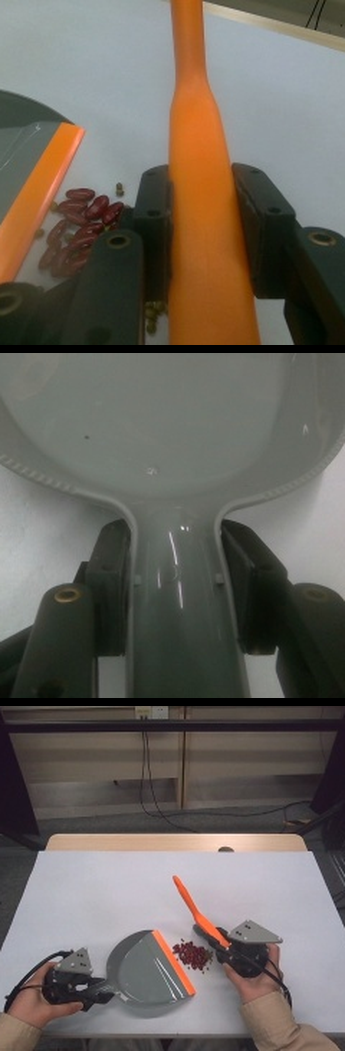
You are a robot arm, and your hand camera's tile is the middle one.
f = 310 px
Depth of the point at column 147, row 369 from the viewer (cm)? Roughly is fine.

17 cm

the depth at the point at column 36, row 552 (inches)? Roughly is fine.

5 in

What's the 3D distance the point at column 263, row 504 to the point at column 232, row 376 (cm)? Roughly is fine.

8 cm

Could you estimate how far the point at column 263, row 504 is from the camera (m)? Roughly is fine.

0.16 m

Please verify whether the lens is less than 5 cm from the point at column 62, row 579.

no

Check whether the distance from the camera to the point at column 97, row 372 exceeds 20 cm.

no

